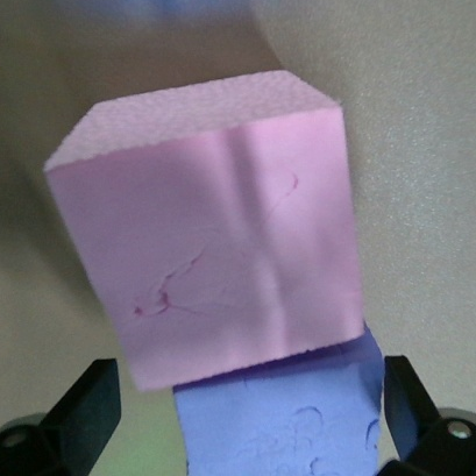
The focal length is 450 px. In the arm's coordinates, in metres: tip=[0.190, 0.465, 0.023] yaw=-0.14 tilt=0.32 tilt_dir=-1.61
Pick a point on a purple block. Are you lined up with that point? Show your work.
Purple block: pixel (285, 425)
Spot straight below the gripper: (252, 362)
Error right in the picture ≈ 0.011 m
Error up in the picture ≈ 0.010 m (measured parallel to the ground, though from here the point appears below the landing spot)
Picture right, in the arm's axes = (cos(yaw), sin(yaw)) = (cos(-0.14), sin(-0.14)) = (0.990, -0.140)
Picture up, in the arm's axes = (-sin(yaw), cos(yaw)) = (0.140, 0.990)
Move = error right × picture right + error up × picture up = 0.011 × (0.990, -0.140) + 0.010 × (0.140, 0.990) = (0.012, 0.008) m
Target = tip + move = (0.190, 0.465) + (0.012, 0.008) = (0.202, 0.473) m
Distance to move = √(0.012² + 0.008²) = 0.014 m
Lined up (within 0.02 m)? 0.014 < 0.02, so yes
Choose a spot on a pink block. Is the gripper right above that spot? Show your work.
Pink block: pixel (212, 243)
Spot straight below the gripper: (252, 362)
Error right in the picture ≈ -0.006 m
Error up in the picture ≈ 0.072 m
Picture right, in the arm's axes = (cos(yaw), sin(yaw)) = (cos(-0.14), sin(-0.14)) = (0.990, -0.140)
Picture up, in the arm's axes = (-sin(yaw), cos(yaw)) = (0.140, 0.990)
Move = error right × picture right + error up × picture up = -0.006 × (0.990, -0.140) + 0.072 × (0.140, 0.990) = (0.004, 0.072) m
Target = tip + move = (0.190, 0.465) + (0.004, 0.072) = (0.194, 0.537) m
Distance to move = √(0.004² + 0.072²) = 0.072 m
Lined up (within 0.02 m)? 0.072 ≥ 0.02, so no
